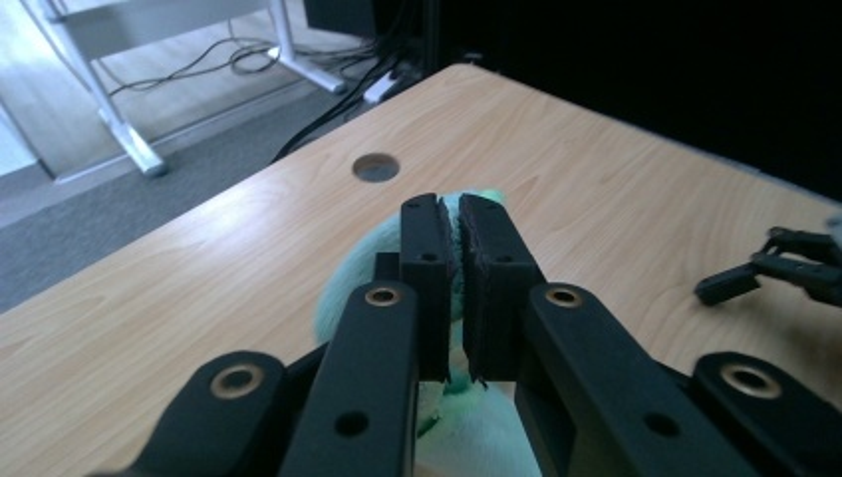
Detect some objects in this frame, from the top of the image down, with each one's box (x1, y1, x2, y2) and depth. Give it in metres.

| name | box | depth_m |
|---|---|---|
| white metal desk frame | [22, 0, 346, 177] | 1.230 |
| white power strip | [363, 72, 397, 103] | 1.675 |

